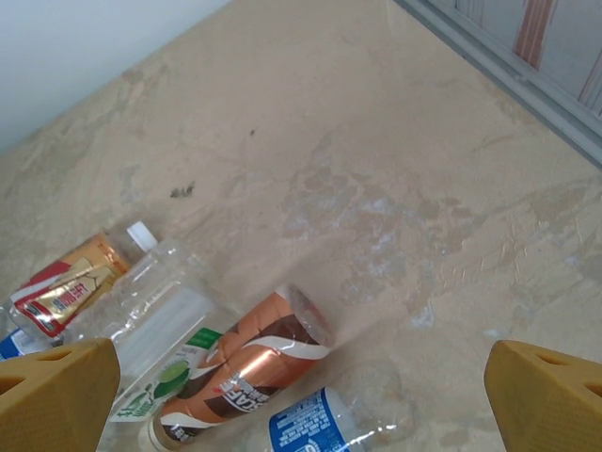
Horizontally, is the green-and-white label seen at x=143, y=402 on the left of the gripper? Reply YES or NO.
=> YES
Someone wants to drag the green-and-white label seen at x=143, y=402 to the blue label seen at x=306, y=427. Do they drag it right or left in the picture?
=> right
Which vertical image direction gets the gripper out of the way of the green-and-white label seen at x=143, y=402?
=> up
